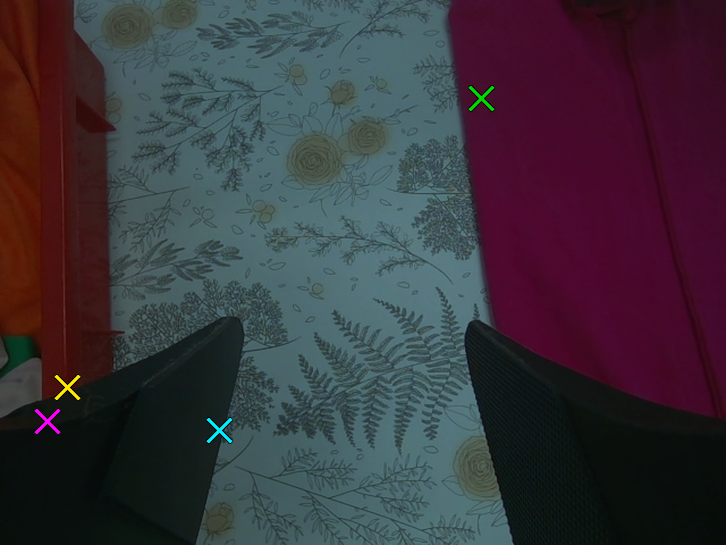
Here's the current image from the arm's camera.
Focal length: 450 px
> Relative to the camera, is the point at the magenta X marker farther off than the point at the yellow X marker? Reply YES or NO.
NO.
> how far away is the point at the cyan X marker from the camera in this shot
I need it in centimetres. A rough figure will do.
13cm from the camera.
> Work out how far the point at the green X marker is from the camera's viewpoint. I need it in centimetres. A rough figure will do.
Estimated at 32cm.
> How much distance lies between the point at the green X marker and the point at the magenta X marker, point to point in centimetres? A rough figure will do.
About 32cm.
